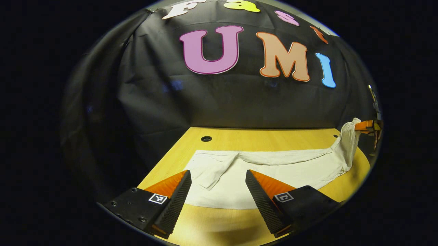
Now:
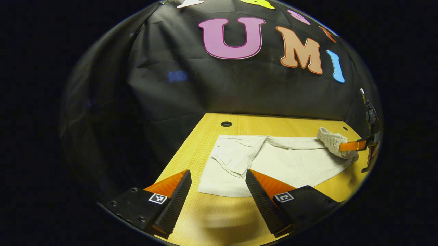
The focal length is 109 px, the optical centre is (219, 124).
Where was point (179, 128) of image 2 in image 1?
[165, 141]
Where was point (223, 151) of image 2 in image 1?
[196, 166]
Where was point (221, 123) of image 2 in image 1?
[202, 138]
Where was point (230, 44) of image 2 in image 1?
[207, 58]
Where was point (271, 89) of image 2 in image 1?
[252, 101]
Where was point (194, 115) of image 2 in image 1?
[179, 129]
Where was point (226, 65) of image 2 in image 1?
[205, 80]
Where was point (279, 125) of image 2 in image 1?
[260, 138]
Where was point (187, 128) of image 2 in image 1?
[173, 141]
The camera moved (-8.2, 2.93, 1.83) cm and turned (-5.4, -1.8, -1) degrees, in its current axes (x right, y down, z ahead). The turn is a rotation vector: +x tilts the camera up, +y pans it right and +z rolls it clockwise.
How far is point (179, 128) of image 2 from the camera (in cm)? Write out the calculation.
Same point in image 1: (165, 141)
Lens distortion: small
With the camera's turn undone = (165, 141) rotated by (5.4, 1.8, 1) degrees = (170, 130)
Shift in x = 170 - 179 = -9 px, too small to triangulate
Depth by eye: about 66.0 cm
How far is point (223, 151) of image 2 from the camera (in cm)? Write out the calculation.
Same point in image 1: (196, 166)
Lens distortion: too large to triangulate
Depth by eye: about 32.9 cm
